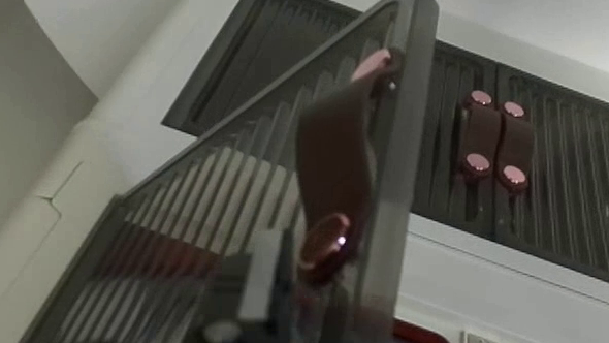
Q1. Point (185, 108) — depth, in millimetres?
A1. approx. 461 mm

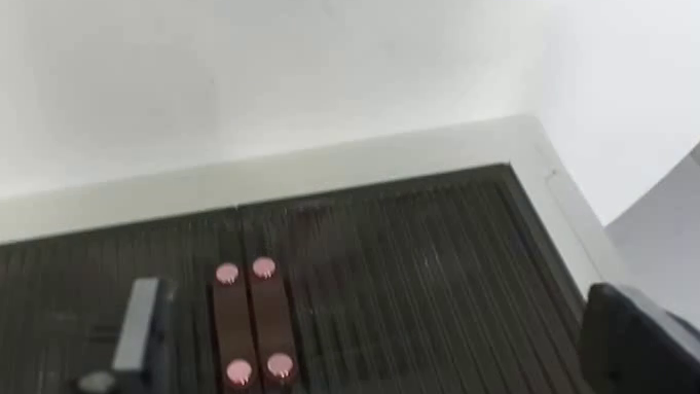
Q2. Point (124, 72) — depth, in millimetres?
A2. approx. 497 mm

